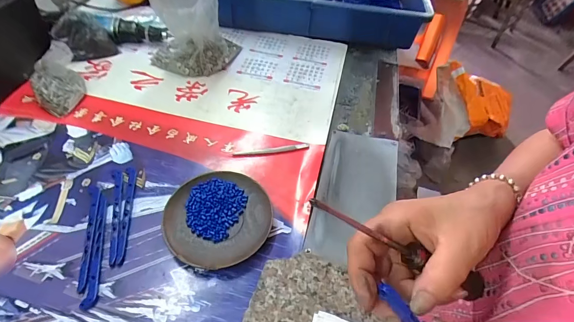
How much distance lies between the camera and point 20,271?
1.025ft

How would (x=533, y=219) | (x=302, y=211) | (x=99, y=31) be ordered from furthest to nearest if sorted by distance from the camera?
(x=99, y=31), (x=302, y=211), (x=533, y=219)

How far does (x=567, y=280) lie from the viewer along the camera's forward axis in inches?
8.15

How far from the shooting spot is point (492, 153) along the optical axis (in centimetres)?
138.9

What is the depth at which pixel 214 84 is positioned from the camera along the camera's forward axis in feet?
1.697

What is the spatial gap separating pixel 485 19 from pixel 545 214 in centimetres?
266.8

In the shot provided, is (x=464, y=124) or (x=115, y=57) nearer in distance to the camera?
(x=115, y=57)

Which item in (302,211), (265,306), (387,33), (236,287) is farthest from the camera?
(387,33)

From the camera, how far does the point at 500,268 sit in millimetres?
252

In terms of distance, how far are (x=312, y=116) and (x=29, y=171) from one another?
371mm

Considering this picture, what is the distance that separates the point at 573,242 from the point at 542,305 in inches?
1.85

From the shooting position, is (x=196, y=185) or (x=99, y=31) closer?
(x=196, y=185)

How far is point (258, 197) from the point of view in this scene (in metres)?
0.370

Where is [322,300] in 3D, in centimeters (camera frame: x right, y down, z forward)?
(3.2, 12.6, 28.9)

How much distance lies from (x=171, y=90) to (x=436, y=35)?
66.89 inches

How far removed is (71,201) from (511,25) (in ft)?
8.772

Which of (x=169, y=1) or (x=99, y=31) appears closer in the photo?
(x=169, y=1)

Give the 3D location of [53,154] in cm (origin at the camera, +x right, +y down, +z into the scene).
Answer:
(-29.6, -0.8, 40.7)

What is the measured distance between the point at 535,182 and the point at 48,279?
449 mm

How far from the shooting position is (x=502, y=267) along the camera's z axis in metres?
0.251

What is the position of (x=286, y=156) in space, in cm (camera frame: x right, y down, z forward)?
(-0.1, -0.6, 43.1)

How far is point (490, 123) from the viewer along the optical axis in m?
1.172

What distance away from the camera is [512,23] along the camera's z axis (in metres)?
2.139
